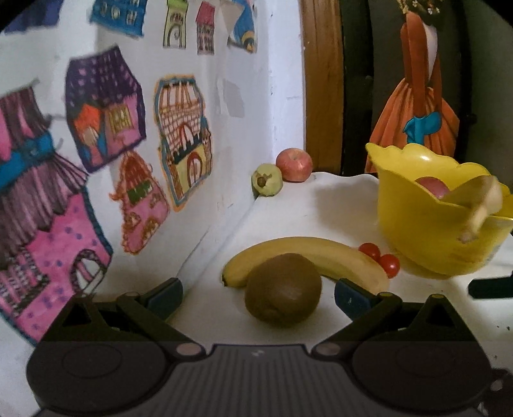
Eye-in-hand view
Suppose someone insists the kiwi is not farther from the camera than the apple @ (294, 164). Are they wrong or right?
right
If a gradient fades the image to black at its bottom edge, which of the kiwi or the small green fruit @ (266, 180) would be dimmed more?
the kiwi
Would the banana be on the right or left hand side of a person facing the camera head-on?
left
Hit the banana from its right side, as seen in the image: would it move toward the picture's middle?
yes
